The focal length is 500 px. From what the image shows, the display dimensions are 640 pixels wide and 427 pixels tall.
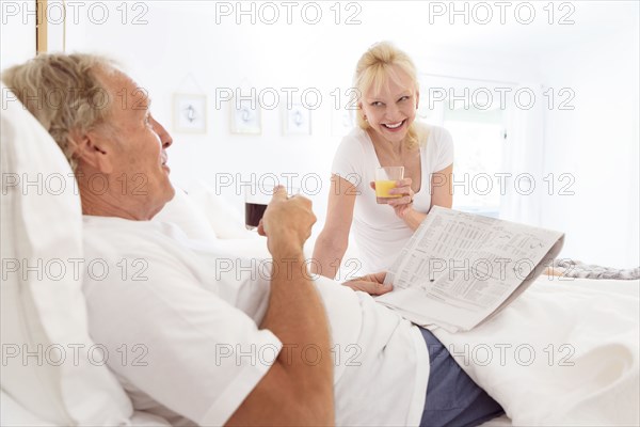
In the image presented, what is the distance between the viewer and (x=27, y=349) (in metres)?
0.76

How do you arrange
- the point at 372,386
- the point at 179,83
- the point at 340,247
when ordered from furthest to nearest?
the point at 179,83, the point at 340,247, the point at 372,386

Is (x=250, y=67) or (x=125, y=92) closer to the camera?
(x=125, y=92)

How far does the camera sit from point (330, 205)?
206 centimetres

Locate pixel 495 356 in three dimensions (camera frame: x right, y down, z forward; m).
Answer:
(0.36, 0.29, 1.03)

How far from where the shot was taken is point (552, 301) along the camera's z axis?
1.24m

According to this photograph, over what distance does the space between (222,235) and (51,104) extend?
2.25 metres

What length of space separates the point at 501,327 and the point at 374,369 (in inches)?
13.7

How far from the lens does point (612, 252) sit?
204 inches

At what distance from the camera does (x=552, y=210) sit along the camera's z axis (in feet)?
19.8

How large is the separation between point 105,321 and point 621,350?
0.92 meters

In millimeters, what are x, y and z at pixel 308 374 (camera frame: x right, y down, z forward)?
(-18, 262, 819)

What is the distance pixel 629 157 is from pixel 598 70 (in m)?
1.05

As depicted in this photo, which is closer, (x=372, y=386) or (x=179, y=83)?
(x=372, y=386)

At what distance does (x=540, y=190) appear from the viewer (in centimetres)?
618

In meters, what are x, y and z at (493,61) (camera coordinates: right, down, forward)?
(2.05, -1.80, 5.94)

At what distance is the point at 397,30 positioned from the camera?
5.23 m

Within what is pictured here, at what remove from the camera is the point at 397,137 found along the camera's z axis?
2068mm

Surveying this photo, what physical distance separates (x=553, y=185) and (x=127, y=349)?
20.2 feet

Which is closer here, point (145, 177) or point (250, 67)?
point (145, 177)

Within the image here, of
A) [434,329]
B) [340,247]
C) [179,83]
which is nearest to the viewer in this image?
[434,329]

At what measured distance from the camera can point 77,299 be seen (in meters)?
0.77

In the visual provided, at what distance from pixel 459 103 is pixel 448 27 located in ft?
4.33
